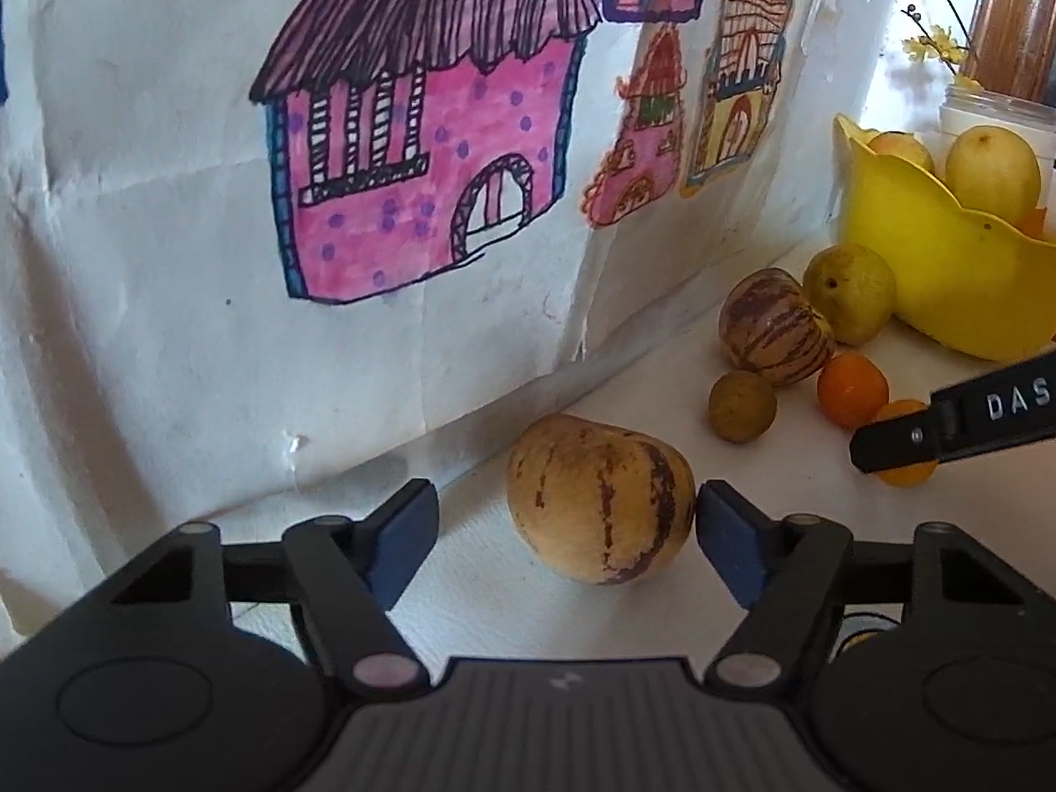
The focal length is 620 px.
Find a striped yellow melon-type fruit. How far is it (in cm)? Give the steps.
Position in the image: (771, 333)
Opposite edges: (736, 286), (807, 376)
Apparent span = sqrt((807 - 736)^2 + (376 - 286)^2) = 115 px
Physical span ≈ 4.9 cm
Depth = focal length * physical span / apparent span = 620 * 4.9 / 115 = 26.4 cm
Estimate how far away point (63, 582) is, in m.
0.07
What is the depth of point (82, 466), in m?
0.07
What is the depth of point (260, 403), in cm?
10.0
